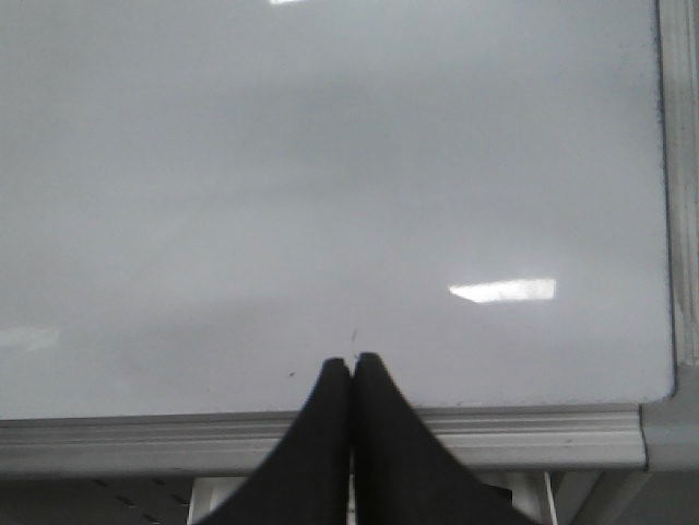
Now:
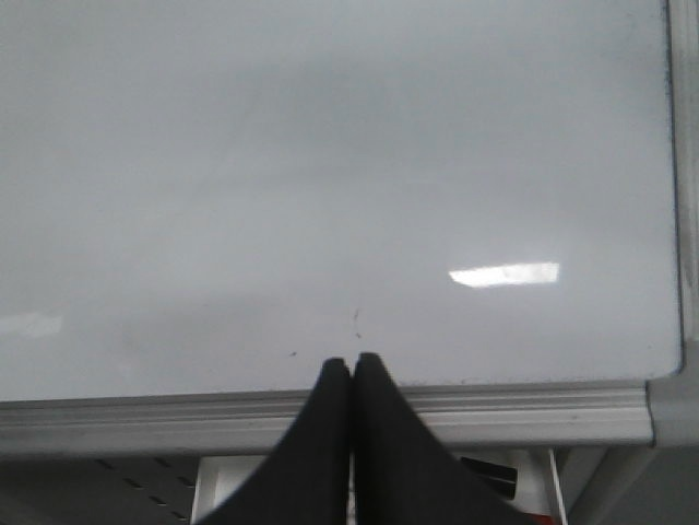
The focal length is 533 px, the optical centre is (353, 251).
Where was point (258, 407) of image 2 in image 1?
[255, 427]
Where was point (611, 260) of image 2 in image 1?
[604, 285]
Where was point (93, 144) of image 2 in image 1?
[96, 166]
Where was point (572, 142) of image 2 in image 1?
[566, 169]
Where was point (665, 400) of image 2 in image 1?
[658, 425]
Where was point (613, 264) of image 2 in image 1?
[607, 288]
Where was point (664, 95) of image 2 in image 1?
[656, 124]
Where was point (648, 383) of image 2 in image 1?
[641, 407]
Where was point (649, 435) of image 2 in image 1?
[642, 459]
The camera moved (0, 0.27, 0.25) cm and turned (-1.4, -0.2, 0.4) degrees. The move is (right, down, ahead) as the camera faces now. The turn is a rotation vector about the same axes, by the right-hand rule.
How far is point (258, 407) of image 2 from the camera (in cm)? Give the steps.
Match in image 1: (255, 427)
Lens distortion: small
Without the rotation = (255, 427) rotated by (1.4, 0.2, -0.4) degrees = (259, 413)
Disparity in y = 413 - 407 = 6 px, too small to triangulate
Depth by eye ≈ 17.4 cm
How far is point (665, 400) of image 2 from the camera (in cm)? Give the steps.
Match in image 1: (658, 425)
Lens distortion: small
Without the rotation = (658, 425) rotated by (1.4, 0.2, -0.4) degrees = (659, 409)
Disparity in y = 409 - 400 = 9 px, too small to triangulate
Depth by eye ≈ 15.7 cm
